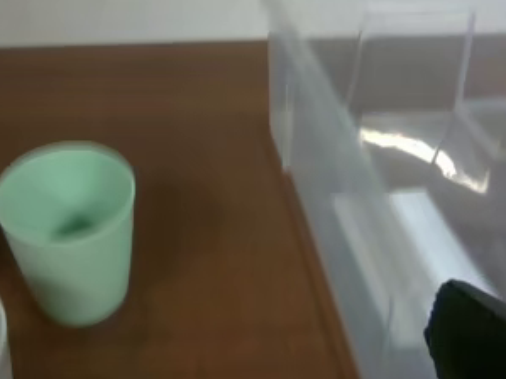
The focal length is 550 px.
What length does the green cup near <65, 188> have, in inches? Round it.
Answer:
4in.
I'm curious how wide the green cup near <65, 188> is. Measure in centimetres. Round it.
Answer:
6cm.
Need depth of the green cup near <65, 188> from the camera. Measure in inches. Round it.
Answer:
14in.
